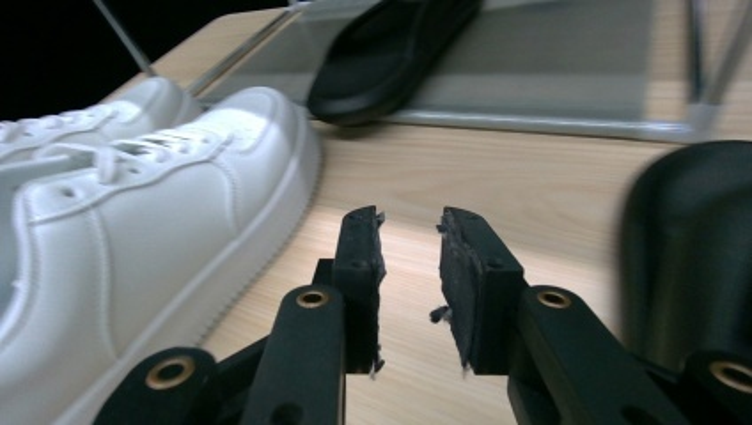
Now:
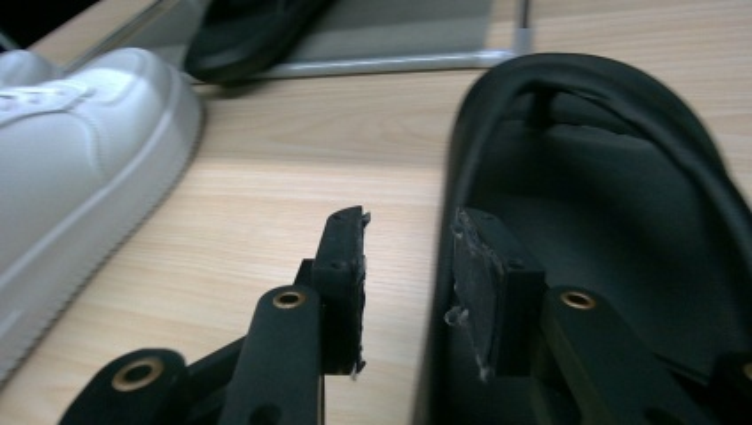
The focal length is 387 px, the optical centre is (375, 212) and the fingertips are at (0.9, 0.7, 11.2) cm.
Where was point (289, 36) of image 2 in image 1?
[415, 79]
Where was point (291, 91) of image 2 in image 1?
[415, 140]
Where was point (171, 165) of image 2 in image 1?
[292, 214]
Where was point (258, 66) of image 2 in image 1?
[382, 111]
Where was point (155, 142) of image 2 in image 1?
[282, 192]
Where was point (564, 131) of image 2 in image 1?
out of view
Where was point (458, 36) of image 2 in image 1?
[611, 98]
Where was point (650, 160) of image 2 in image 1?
out of view
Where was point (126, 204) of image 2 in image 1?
[252, 256]
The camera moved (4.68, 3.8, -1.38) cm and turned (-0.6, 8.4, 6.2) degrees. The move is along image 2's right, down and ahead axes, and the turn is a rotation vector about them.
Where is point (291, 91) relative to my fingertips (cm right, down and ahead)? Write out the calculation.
Same point in image 1: (415, 140)
Lens distortion: small
With the camera's turn undone = (415, 140) rotated by (0.6, -8.4, -6.2) degrees = (350, 135)
Parallax in x = 350 - 291 = 59 px
Pixels from centre = 350 - 375 = -25 px
Depth = (focal length · move right - pixels from centre · move ahead) / parallax = (387 · 4.68 - (-25) · (-1.38)) / 59 = (1811.16 - 34.5) / 59 = 1776.66 / 59 = 30.1 cm
Right of the camera = (x - centre x) · depth / focal length = (291 - 375) · 30.1 / 387 = -6.5 cm
Down from the camera = (y - centre y) · depth / focal length = (91 - 212) · 30.1 / 387 = -9.4 cm
Offset = (right, down, depth) - fingertips = (-6.5, -9.4, 30.1) - (0.9, 0.7, 11.2) = (-7.4, -10.1, 18.9) cm
Would closing now pinch that exact spot? no
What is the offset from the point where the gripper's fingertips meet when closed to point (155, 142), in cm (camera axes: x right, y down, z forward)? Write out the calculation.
Same point in image 1: (282, 192)
Lens distortion: small
With the camera's turn undone = (282, 192) rotated by (0.6, -8.4, -6.2) degrees = (217, 201)
Parallax in x = 217 - 155 = 62 px
Pixels from centre = 217 - 375 = -158 px
Depth = (focal length · move right - pixels from centre · move ahead) / parallax = (387 · 4.68 - (-158) · (-1.38)) / 62 = (1811.16 - 218.04) / 62 = 1593.12 / 62 = 25.7 cm
Right of the camera ≈ -14.8 cm
Down from the camera ≈ -4.7 cm
Offset = (right, down, depth) - fingertips = (-14.8, -4.7, 25.7) - (0.9, 0.7, 11.2) = (-15.7, -5.4, 14.5) cm
Would closing now pinch that exact spot? no
